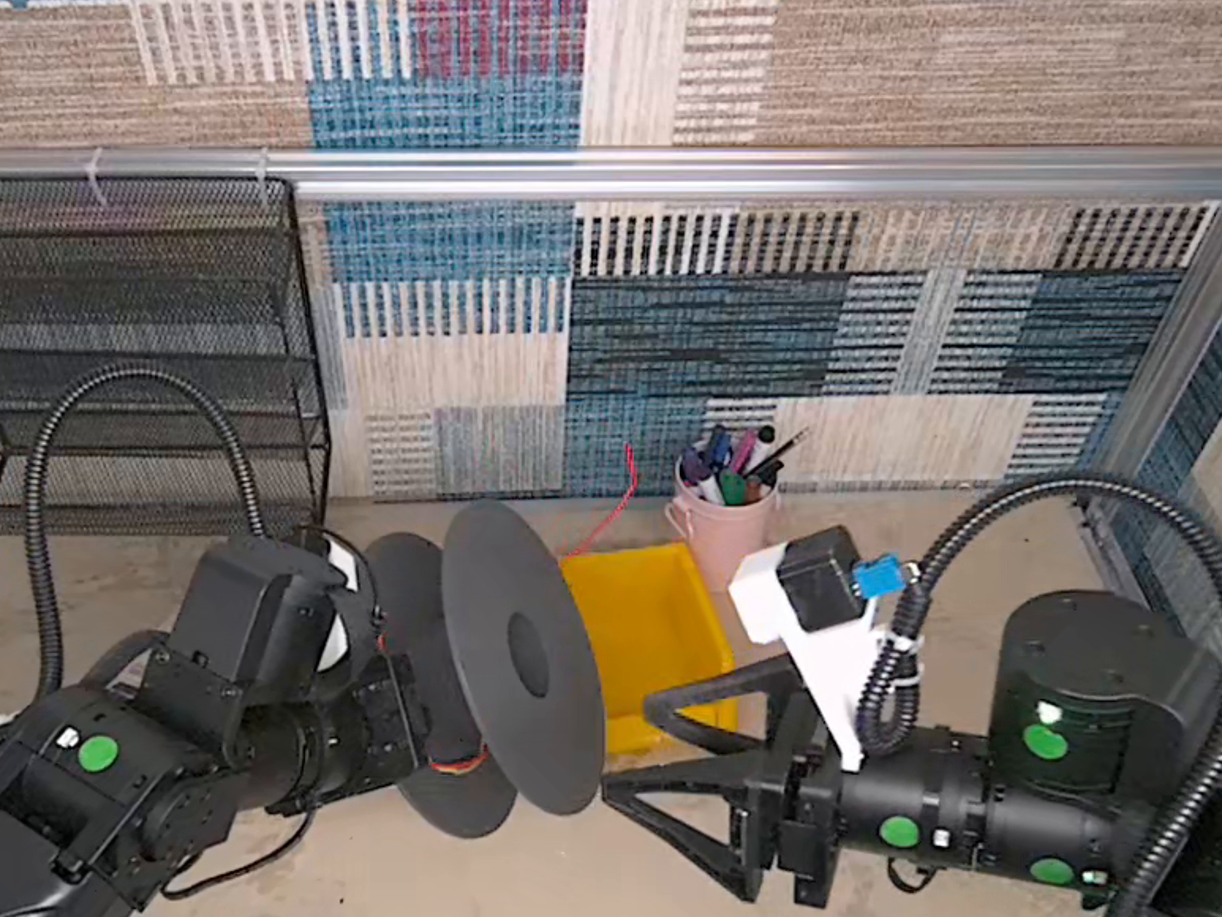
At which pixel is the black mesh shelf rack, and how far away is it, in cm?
(95, 342), 112.2 cm
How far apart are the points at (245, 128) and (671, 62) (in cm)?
33.9
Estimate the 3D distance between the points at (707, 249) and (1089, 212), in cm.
33.0
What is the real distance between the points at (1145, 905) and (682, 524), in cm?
72.0
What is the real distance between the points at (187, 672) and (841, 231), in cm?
79.0
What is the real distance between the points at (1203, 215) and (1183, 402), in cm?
18.1
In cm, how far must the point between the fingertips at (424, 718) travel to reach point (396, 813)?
6.2
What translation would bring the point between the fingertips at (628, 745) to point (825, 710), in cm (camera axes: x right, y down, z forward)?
7.1, -2.2, -7.4
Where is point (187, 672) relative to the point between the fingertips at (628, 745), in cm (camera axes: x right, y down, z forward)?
-19.4, -3.6, -4.6
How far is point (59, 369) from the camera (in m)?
1.14
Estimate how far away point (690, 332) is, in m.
1.13
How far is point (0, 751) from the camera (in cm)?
47.1
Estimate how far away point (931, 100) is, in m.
0.96
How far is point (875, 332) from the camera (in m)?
1.14
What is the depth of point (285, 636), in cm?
52.0
